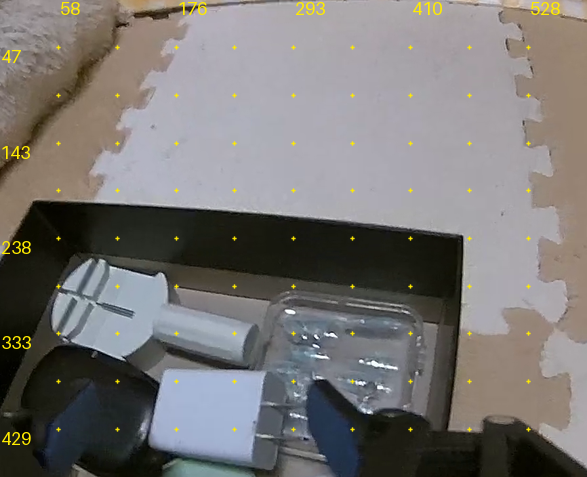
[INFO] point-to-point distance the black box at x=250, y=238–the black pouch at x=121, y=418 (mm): 92
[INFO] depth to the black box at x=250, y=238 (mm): 208
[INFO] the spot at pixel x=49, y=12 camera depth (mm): 338
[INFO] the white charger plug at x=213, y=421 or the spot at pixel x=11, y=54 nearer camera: white charger plug at x=213, y=421
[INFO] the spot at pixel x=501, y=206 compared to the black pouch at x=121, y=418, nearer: black pouch at x=121, y=418
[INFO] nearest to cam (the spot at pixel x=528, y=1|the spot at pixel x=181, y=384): spot at pixel x=181, y=384
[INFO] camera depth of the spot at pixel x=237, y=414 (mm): 173
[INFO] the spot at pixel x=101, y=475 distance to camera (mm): 186
